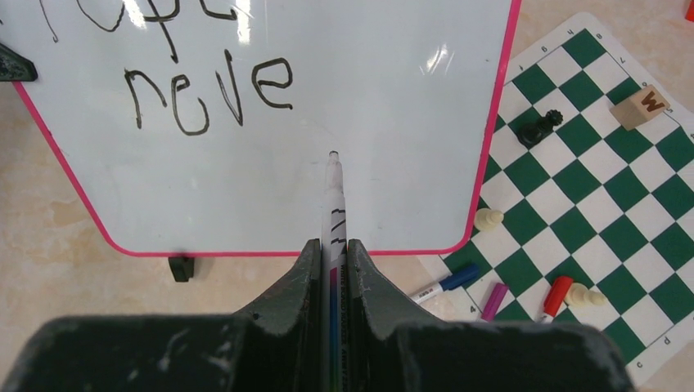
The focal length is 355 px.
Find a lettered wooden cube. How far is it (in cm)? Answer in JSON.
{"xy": [640, 108], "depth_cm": 35.6}
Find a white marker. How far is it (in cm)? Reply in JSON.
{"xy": [334, 205], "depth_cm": 14.8}
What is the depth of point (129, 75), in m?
0.249
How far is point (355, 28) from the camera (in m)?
0.228
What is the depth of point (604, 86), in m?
0.391
